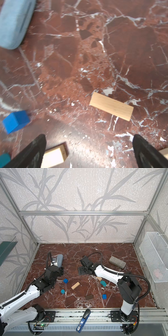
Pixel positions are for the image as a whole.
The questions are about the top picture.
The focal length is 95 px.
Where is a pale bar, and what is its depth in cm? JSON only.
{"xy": [111, 106], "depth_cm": 17.1}
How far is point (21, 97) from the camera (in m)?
0.228
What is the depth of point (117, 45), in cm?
19.7
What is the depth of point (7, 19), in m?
0.215
